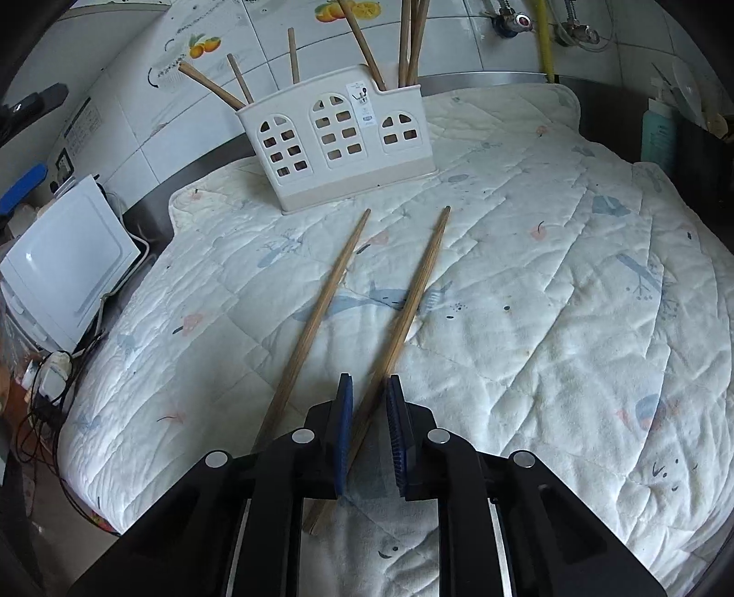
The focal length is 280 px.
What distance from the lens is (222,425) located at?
13.8 centimetres

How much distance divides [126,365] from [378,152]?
1.137ft

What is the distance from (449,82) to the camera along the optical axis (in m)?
0.312

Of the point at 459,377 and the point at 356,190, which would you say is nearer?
the point at 459,377

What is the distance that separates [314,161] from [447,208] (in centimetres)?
15.2

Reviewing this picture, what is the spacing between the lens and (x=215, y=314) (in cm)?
21.4

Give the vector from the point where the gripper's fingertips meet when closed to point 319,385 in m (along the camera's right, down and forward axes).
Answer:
(-0.025, 0.001, 0.012)

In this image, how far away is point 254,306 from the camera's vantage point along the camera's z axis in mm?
203

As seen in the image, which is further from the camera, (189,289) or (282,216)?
(282,216)

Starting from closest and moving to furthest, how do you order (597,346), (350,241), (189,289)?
(597,346)
(350,241)
(189,289)

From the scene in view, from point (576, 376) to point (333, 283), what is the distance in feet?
0.517

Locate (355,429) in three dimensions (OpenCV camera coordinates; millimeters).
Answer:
(-5, 52, 118)

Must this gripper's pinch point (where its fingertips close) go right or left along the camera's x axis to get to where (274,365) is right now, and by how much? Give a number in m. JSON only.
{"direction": "left", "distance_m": 0.055}

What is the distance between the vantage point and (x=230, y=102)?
0.210 meters

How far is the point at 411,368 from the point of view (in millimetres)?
133

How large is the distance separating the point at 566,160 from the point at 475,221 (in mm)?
205

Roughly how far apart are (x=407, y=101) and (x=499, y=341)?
25.0 centimetres

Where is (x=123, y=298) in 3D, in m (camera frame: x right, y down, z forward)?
(-0.475, -0.027, 0.399)

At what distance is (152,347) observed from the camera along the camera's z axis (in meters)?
0.213

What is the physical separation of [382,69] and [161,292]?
1.251 feet

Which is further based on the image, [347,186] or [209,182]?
[209,182]

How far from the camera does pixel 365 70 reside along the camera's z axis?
0.645 feet

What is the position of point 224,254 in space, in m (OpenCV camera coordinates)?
(-0.165, -0.068, 0.294)

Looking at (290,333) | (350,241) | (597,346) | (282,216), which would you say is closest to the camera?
(597,346)

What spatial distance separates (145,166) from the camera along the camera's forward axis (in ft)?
1.325

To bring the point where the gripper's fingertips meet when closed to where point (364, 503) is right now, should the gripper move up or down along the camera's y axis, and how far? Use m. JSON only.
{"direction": "down", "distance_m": 0.039}

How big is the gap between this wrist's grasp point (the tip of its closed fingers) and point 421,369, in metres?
0.027
